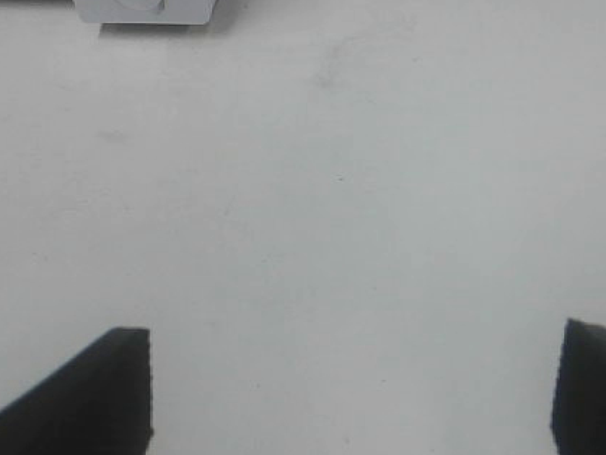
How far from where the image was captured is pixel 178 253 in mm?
422

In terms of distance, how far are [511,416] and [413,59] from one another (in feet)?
0.855

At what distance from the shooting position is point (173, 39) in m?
0.530

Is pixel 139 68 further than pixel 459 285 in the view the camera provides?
Yes

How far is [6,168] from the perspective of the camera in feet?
1.538

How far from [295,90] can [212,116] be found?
0.059m

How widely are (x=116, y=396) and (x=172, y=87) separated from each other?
419 mm

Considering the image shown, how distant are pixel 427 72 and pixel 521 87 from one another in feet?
0.214

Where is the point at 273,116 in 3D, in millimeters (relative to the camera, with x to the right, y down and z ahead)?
(-20, -74, 481)

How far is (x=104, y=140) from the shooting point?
0.476 m

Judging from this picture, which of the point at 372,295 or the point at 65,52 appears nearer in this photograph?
the point at 372,295

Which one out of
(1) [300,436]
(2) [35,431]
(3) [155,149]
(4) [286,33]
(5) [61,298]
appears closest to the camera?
(2) [35,431]

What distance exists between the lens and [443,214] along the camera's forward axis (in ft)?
1.395

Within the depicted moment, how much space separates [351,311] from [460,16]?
0.262 meters

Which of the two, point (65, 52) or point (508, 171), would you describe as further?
point (65, 52)

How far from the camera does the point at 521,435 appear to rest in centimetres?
34.8

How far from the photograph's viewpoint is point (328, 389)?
0.369 metres

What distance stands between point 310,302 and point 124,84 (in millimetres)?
219

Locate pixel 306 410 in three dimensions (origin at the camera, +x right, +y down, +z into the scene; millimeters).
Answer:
(2, 91, 363)

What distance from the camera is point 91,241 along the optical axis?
16.99 inches

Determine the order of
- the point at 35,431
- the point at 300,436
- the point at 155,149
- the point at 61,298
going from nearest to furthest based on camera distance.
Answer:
1. the point at 35,431
2. the point at 300,436
3. the point at 61,298
4. the point at 155,149

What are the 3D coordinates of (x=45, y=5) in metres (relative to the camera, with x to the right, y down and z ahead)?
(-0.196, -0.170, 0.560)

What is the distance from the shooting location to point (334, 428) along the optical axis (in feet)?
1.172
